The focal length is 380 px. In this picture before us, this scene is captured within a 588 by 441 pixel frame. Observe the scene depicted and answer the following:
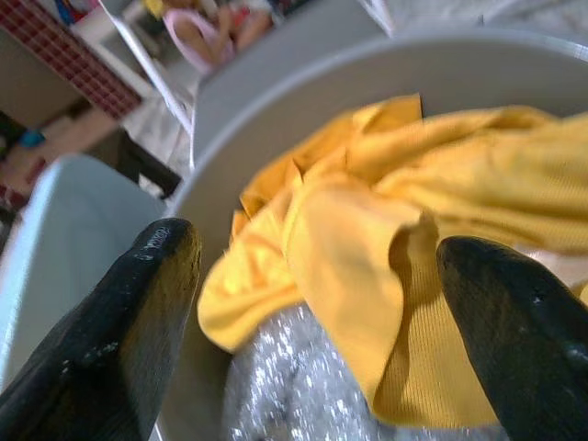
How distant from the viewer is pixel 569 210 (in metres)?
0.136

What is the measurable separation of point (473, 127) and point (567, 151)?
67 mm

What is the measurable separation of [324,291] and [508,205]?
0.283ft

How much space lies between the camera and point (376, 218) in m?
0.164

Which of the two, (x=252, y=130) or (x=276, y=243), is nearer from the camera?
(x=276, y=243)

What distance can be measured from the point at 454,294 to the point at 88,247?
1.005 ft

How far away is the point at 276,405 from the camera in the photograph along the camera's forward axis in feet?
0.620

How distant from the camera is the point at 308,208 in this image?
7.61 inches

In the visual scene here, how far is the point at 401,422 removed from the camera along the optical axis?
0.434ft

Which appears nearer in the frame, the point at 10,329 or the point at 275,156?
the point at 10,329

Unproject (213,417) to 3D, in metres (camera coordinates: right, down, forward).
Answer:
(-0.053, 0.128, 0.239)

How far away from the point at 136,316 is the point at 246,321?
164 mm

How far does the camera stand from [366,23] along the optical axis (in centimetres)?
63.3

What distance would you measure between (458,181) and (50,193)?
1.043 feet

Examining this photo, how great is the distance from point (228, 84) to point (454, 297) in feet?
2.506

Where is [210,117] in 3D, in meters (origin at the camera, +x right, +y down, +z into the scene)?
(-0.170, -0.202, 0.736)

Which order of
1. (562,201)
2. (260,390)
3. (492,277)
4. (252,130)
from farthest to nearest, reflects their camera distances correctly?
(252,130) > (260,390) > (562,201) > (492,277)

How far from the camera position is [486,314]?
0.079m

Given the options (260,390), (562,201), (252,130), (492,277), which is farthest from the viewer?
(252,130)

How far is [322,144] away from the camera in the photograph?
0.338 m

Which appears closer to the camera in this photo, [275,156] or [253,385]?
[253,385]

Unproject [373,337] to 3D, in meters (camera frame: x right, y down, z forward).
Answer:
(0.031, 0.047, 0.148)

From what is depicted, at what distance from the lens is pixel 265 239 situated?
0.753 ft
